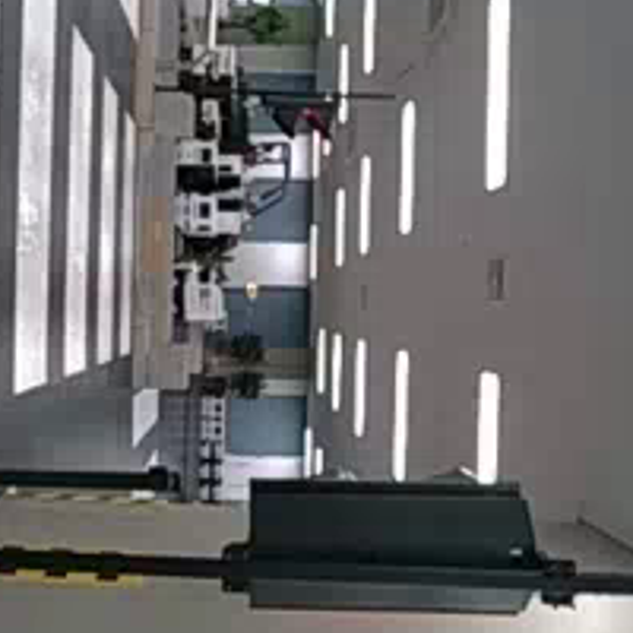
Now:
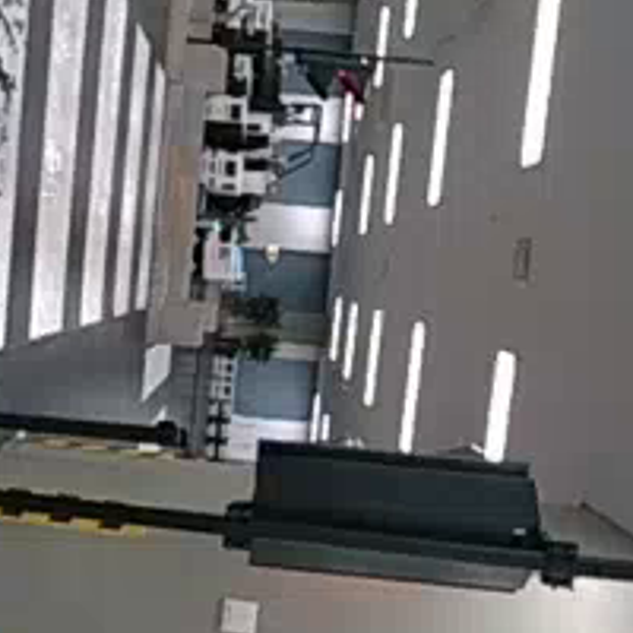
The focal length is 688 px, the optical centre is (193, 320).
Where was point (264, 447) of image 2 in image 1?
[256, 486]
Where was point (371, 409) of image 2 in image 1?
[363, 440]
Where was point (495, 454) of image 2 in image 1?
[487, 475]
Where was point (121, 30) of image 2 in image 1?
[89, 82]
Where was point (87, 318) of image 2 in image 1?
[71, 368]
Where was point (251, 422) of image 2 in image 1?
[244, 461]
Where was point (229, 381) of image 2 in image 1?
[219, 421]
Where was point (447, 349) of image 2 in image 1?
[431, 374]
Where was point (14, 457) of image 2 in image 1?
[5, 514]
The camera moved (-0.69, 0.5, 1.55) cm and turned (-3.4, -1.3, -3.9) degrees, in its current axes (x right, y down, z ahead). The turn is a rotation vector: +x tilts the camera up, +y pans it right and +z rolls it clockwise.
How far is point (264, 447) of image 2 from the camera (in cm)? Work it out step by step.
Match in image 1: (256, 486)
Lens distortion: small
With the camera's turn undone = (256, 486) rotated by (3.4, 1.3, 3.9) degrees = (261, 448)
Shift in x = 261 - 264 = -3 px, too small to triangulate
Depth ≈ 181.5 cm
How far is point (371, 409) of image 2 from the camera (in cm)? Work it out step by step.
Match in image 1: (363, 440)
Lens distortion: small
With the camera's turn undone = (363, 440) rotated by (3.4, 1.3, 3.9) degrees = (371, 411)
Shift in y = 411 - 409 = 2 px, too small to triangulate
Depth ≈ 828.0 cm
